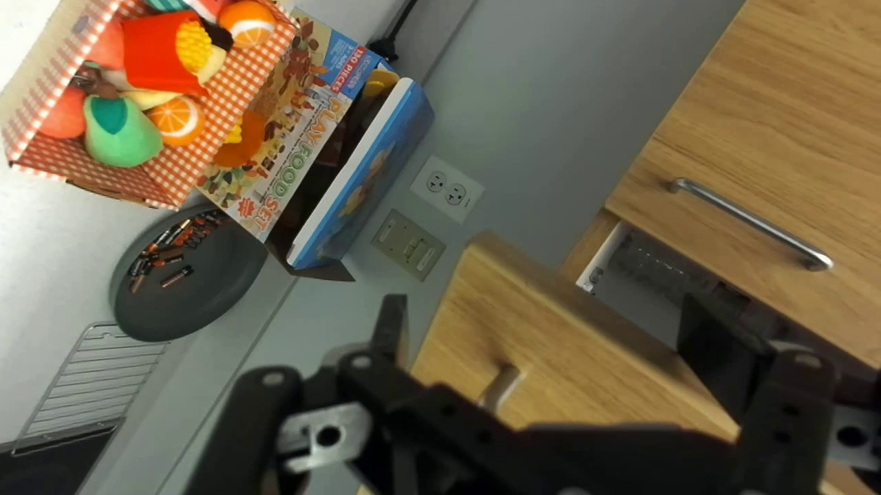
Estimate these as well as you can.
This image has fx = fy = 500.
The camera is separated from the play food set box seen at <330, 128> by 645 mm.
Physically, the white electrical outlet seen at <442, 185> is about 108 mm in length.
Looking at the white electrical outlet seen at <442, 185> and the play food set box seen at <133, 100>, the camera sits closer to the play food set box.
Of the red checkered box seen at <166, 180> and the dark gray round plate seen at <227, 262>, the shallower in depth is the red checkered box.
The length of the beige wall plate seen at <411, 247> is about 112 mm.
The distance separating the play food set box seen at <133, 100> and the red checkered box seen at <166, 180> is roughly 101 mm.
